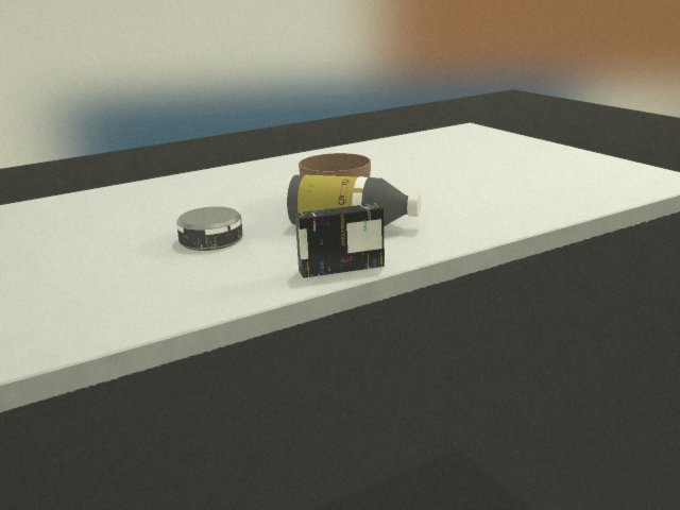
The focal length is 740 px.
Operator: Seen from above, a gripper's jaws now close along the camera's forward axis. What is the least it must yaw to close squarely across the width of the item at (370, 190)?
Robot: 16°.
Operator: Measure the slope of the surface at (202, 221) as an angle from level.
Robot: 2°.
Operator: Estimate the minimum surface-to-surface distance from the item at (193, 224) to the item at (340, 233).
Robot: 13 centimetres.
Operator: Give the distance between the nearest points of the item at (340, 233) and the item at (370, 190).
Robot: 8 centimetres.
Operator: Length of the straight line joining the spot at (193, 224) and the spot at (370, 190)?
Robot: 23 centimetres.
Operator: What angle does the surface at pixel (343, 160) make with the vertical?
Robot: 4°.
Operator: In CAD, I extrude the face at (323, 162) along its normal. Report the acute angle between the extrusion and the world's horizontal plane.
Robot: 4°.
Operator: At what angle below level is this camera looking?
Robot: 22°.
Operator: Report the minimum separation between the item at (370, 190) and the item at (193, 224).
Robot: 6 centimetres.
